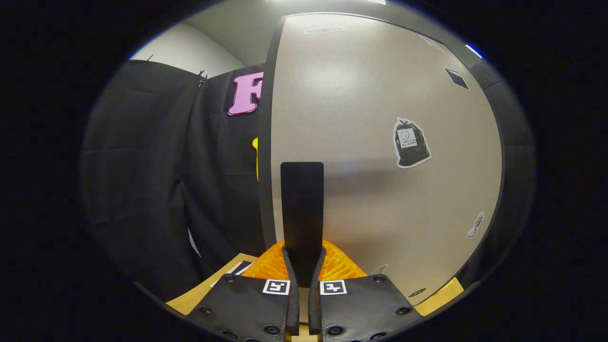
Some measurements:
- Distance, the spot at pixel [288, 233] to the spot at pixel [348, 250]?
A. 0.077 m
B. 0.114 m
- A
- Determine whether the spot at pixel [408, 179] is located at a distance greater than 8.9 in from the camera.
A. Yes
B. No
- B
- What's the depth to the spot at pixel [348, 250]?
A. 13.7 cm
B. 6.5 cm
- A
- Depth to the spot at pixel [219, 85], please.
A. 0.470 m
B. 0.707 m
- B
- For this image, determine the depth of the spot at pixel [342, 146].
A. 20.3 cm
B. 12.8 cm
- B
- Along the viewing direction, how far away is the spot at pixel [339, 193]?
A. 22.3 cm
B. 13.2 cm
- B
